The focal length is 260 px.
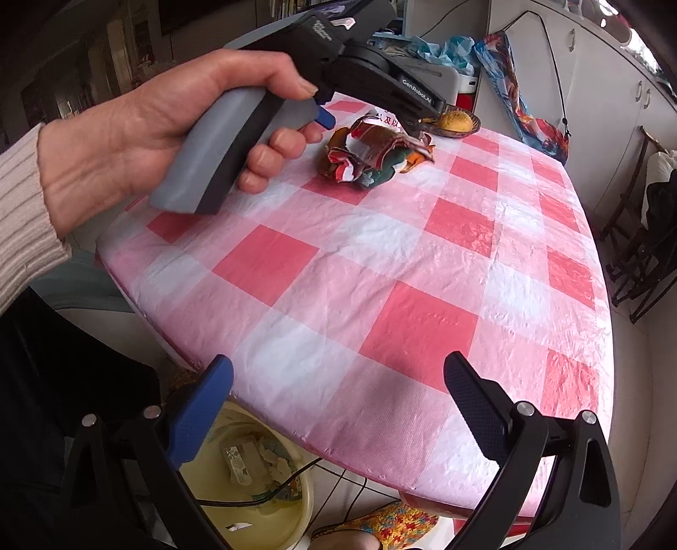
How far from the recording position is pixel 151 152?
0.092 m

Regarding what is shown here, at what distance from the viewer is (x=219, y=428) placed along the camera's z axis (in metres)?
0.354

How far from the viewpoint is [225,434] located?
0.383 meters

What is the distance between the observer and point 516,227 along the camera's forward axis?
196 millimetres

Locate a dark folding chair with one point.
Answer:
(644,238)

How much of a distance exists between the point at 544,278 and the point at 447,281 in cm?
9.3

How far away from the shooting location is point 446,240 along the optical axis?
18.5 cm

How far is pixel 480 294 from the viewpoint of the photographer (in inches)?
6.10

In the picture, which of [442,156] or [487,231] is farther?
[442,156]

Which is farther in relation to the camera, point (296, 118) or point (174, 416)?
point (296, 118)

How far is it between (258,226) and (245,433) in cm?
41.1

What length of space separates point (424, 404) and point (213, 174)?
0.160 meters

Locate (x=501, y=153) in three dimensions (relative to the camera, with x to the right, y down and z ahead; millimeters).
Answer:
(238, -191, 291)

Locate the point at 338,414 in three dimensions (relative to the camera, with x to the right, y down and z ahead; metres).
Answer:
(0.000, 0.063, 0.115)

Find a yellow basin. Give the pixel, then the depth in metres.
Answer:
(254, 474), 0.350 metres

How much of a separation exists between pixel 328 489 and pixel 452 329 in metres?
0.471

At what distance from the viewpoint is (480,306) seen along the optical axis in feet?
0.491

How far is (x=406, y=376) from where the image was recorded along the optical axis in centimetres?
12.6

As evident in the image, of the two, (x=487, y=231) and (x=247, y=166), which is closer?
(x=247, y=166)
